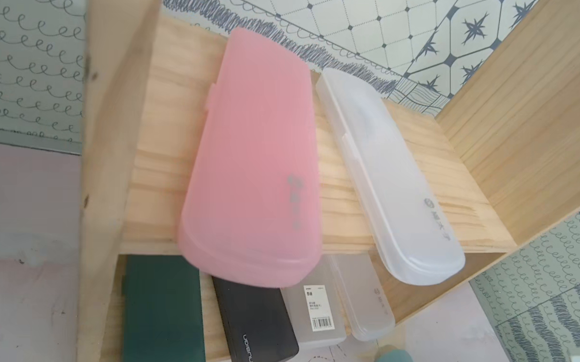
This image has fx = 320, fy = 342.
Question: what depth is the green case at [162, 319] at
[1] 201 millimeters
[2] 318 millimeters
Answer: 2

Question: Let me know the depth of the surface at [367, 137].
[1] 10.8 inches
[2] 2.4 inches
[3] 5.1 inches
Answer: 1

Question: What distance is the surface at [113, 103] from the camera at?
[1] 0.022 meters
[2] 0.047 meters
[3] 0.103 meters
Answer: 3

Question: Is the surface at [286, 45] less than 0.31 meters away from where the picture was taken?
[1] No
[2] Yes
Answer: 1

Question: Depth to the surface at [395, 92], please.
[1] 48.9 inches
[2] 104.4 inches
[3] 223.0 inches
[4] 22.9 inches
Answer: 4

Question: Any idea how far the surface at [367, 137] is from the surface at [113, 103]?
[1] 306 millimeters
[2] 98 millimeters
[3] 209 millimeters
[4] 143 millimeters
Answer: 3

